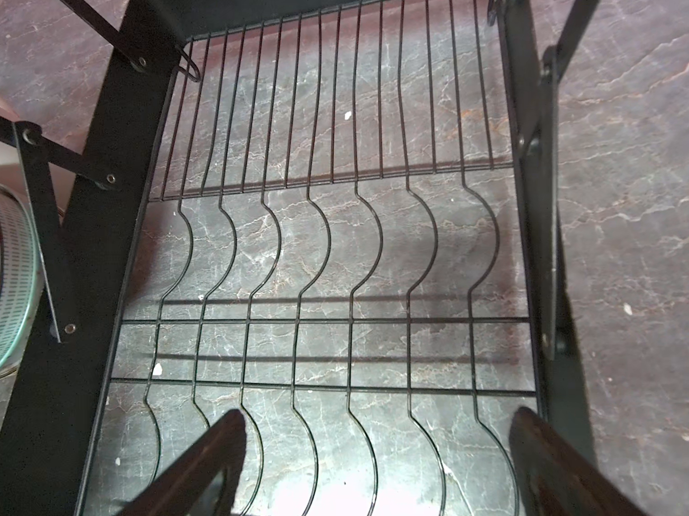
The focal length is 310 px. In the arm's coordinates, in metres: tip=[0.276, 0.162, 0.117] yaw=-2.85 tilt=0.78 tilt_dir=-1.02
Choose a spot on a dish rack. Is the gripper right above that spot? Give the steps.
Dish rack: pixel (305, 239)
Where the gripper would land: (407, 391)
Offset right in the picture ≈ -0.078 m
Offset up in the picture ≈ 0.096 m
Picture right, in the arm's axes = (cos(yaw), sin(yaw)) = (cos(-2.85), sin(-2.85)) = (-0.958, -0.287)
Picture up, in the arm's axes = (-sin(yaw), cos(yaw)) = (0.287, -0.958)
Move = offset right × picture right + offset up × picture up = -0.078 × (-0.958, -0.287) + 0.096 × (0.287, -0.958) = (0.102, -0.070) m
Target = tip + move = (0.276, 0.162) + (0.102, -0.070) = (0.378, 0.092) m
Distance to move = √(0.102² + (-0.070)²) = 0.124 m
Lined up (within 0.02 m)? 0.124 ≥ 0.02, so no
